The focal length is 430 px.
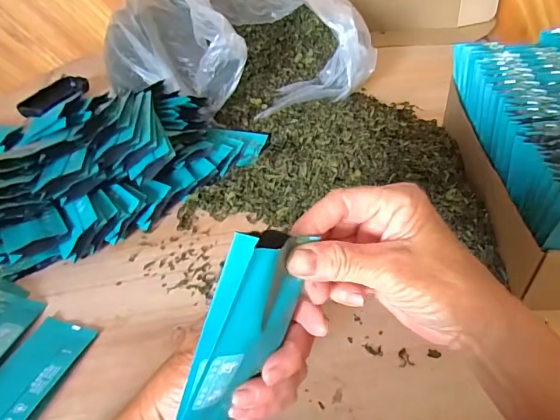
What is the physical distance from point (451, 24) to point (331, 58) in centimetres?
38.8

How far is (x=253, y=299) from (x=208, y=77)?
43.9 cm

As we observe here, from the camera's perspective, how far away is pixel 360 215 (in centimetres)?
23.6

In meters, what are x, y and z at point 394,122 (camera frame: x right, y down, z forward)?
(0.145, -0.110, 0.521)

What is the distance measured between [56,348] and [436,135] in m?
0.485

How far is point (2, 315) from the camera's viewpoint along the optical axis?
406 millimetres

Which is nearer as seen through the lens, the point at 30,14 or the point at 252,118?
the point at 252,118

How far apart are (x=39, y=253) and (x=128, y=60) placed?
0.333m

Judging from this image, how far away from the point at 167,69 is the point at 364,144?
0.336 meters

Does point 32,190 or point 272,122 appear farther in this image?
point 272,122

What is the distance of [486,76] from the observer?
0.453m

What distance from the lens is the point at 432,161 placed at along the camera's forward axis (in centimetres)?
45.4

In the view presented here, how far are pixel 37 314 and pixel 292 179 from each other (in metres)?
0.282

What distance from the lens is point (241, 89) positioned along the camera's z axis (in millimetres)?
658

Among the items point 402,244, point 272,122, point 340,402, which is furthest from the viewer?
point 272,122

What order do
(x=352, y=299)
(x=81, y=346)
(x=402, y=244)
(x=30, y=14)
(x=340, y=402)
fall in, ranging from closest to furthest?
(x=402, y=244) < (x=352, y=299) < (x=340, y=402) < (x=81, y=346) < (x=30, y=14)

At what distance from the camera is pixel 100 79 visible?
75.1cm

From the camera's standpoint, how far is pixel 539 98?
412mm

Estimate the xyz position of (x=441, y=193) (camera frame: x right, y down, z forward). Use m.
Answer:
(0.170, -0.017, 0.432)

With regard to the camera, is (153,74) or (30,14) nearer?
(153,74)

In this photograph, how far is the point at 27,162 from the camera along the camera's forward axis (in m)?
0.496

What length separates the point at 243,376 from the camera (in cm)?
25.3

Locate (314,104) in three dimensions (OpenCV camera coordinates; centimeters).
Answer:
(5.2, -15.1, 60.6)
